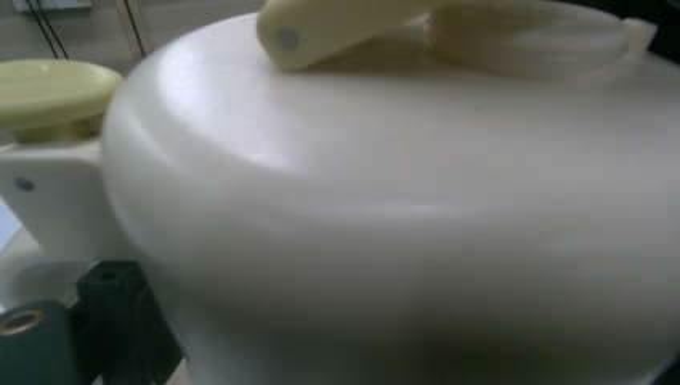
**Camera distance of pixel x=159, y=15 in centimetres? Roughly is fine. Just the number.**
112

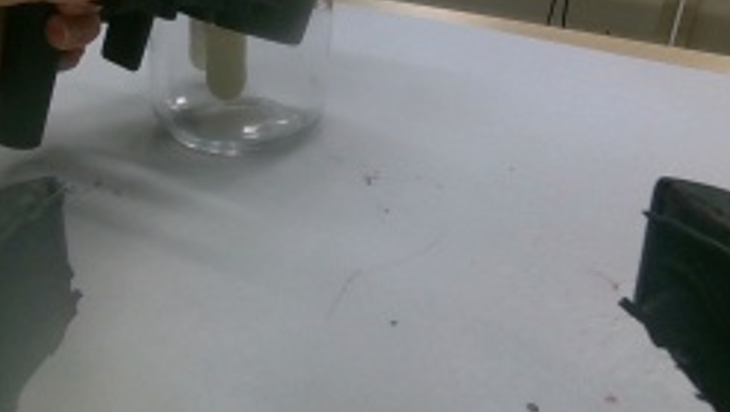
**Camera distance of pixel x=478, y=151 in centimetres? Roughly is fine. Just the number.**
30

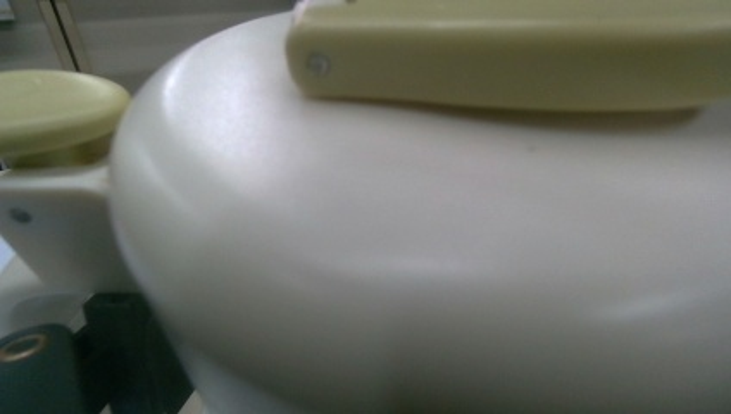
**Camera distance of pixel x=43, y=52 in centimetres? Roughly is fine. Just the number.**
104

